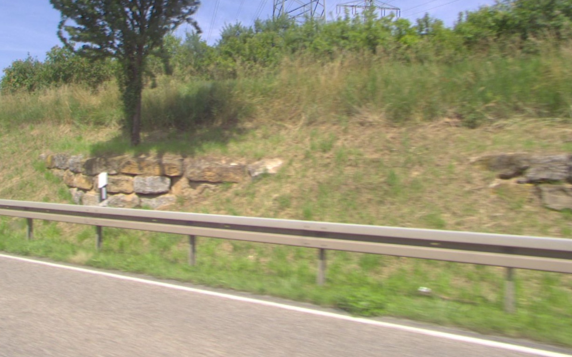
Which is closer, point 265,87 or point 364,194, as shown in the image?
point 364,194

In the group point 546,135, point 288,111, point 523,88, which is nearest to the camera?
point 546,135

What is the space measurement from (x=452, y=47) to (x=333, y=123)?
365 cm

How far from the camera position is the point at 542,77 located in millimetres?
9507

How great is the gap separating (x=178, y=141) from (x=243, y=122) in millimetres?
1745

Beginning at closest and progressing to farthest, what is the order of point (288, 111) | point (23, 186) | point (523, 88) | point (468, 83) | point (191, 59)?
1. point (523, 88)
2. point (468, 83)
3. point (288, 111)
4. point (23, 186)
5. point (191, 59)

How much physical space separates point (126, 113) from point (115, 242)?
5.88 metres

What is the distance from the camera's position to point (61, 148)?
41.1 feet

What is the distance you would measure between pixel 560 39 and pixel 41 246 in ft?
38.1

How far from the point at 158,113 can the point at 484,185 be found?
346 inches

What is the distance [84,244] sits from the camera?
8684mm

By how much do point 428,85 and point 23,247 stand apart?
8.77 m

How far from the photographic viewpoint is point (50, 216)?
7.87 metres

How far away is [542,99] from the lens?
883 centimetres

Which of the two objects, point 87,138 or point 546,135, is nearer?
point 546,135

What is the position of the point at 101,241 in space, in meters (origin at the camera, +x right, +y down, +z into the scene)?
(-3.10, 1.02, 7.48)

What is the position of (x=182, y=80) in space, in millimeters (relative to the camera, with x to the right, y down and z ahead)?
(-3656, -3321, 15741)

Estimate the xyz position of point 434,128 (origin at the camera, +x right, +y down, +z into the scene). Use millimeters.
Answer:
(3003, -986, 9573)

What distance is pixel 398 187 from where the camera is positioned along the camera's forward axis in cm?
815

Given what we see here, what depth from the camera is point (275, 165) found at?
9.70m

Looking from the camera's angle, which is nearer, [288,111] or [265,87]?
[288,111]

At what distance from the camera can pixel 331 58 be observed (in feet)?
41.7

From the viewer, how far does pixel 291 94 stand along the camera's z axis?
1200cm
